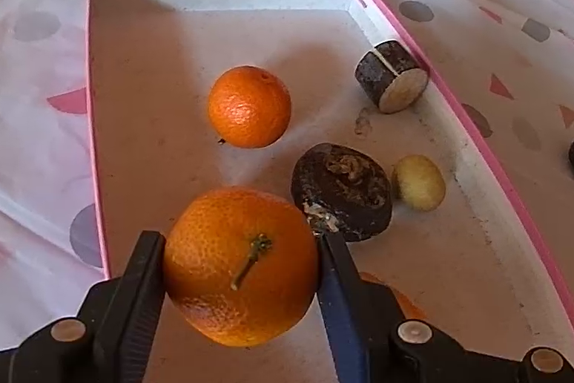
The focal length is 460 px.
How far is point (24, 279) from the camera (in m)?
0.156
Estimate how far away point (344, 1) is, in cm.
30.8
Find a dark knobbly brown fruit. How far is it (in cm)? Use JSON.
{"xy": [340, 188], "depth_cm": 18.1}
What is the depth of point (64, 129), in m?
0.208
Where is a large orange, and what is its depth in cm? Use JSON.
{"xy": [241, 251], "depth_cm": 9.6}
